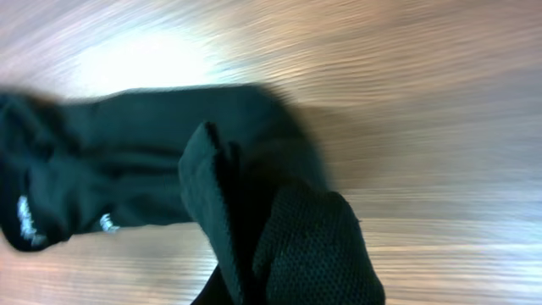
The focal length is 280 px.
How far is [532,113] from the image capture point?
0.571 ft

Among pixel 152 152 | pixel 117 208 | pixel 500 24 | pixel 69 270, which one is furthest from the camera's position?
pixel 69 270

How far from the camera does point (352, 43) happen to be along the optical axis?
0.199 meters

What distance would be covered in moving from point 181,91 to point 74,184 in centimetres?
16.2

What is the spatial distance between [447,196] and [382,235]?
2.27 inches

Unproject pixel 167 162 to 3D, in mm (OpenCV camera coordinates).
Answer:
(-97, 10, 263)

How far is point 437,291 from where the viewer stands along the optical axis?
21.9 centimetres

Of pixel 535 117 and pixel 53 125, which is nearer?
pixel 535 117

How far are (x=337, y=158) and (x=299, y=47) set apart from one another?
0.305 feet

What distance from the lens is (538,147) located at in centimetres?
17.7

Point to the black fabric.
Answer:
[255, 195]

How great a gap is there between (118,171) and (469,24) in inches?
12.57

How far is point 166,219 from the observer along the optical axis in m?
0.285

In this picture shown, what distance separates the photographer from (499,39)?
17.1 centimetres

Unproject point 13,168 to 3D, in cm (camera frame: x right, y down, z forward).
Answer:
(-29.6, 1.9, 31.7)

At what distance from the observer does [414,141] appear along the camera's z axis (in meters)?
0.200

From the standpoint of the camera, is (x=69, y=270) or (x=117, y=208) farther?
(x=69, y=270)

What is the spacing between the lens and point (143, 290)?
0.338 meters
